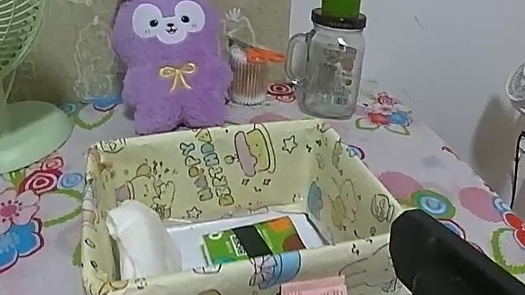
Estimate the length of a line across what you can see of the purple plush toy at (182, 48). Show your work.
Actual size ≈ 12.3 cm
Edges: (121, 59), (218, 42)
Size in pixels = √((218 - 121)² + (59 - 42)²) = 98 px
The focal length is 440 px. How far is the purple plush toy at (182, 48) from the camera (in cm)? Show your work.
Depth = focal length · actual size / size in pixels = 440 · 12.3 / 98 = 55.2 cm
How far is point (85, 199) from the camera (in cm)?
27.0
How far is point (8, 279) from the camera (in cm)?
34.0
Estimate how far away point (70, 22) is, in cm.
56.0
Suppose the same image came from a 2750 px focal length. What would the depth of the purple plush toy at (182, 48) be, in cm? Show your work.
Depth = focal length · actual size / size in pixels = 2750 · 12.3 / 98 = 345.2 cm
